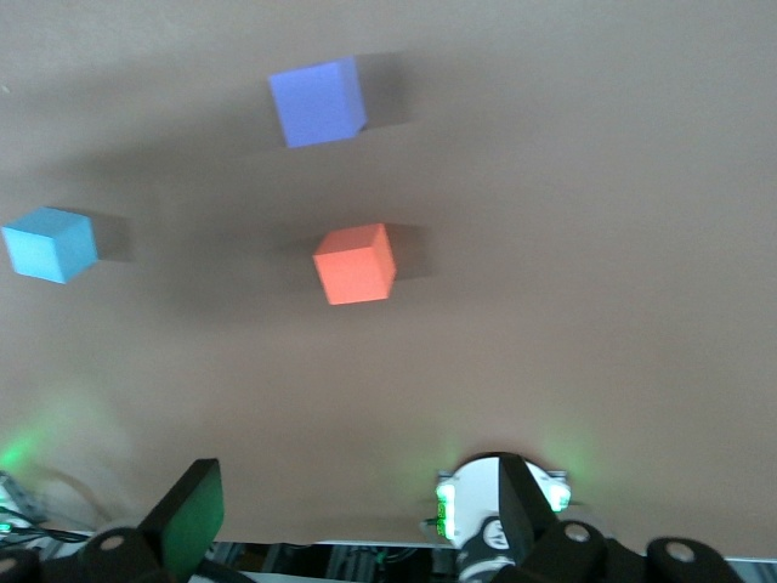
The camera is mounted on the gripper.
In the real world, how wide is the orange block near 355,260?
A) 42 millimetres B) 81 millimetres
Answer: B
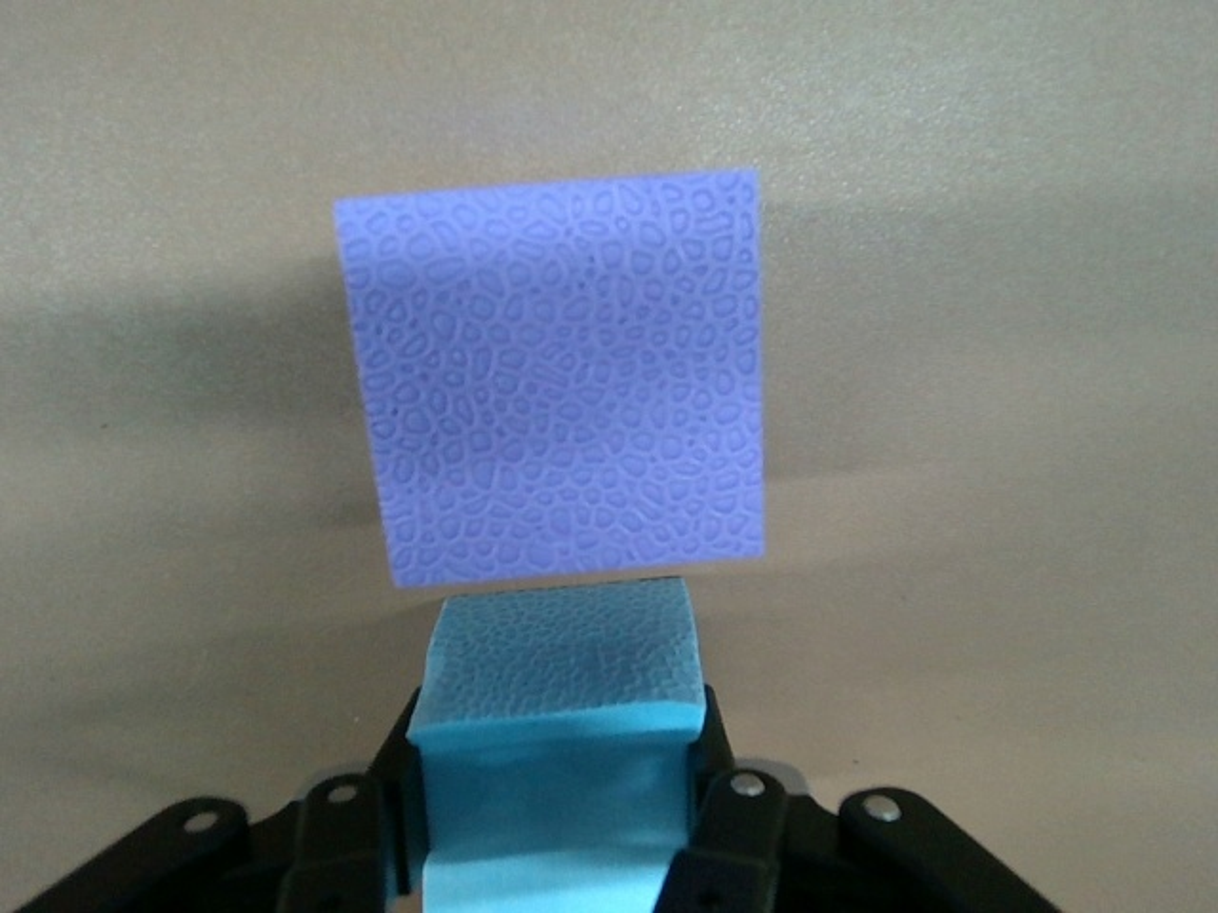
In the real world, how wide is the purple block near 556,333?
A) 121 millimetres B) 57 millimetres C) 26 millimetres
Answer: B
